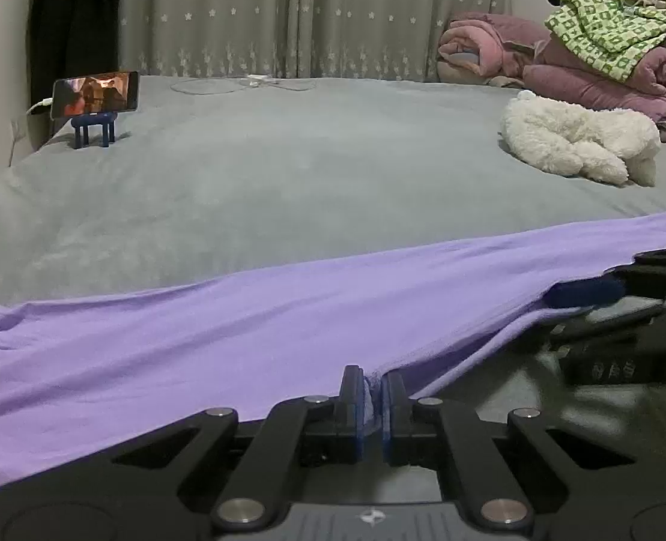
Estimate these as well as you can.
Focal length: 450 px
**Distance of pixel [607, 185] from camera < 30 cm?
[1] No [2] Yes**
1

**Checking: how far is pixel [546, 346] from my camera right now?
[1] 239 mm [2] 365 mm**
1

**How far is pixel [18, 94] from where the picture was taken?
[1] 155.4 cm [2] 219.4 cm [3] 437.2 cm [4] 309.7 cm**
1

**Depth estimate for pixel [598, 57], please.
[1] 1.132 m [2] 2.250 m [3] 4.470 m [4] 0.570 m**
1

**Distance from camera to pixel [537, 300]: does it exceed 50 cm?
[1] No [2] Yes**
1

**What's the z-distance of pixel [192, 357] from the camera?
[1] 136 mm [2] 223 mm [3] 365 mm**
2

